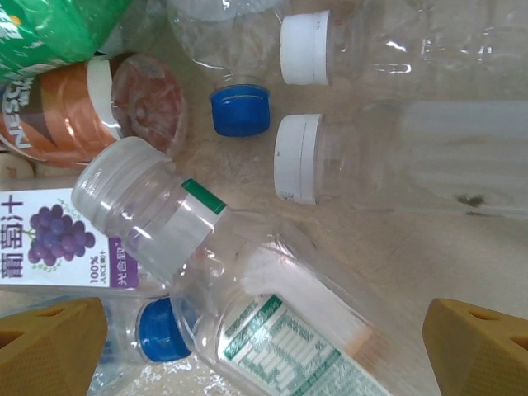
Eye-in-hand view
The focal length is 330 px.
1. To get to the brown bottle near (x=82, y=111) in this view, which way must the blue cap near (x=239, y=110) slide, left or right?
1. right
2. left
2. left
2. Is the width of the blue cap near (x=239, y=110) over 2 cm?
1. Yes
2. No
1. Yes
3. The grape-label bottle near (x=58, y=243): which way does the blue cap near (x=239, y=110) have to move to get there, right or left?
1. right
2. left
2. left
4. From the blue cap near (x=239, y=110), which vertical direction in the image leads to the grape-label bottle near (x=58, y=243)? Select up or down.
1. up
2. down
2. down
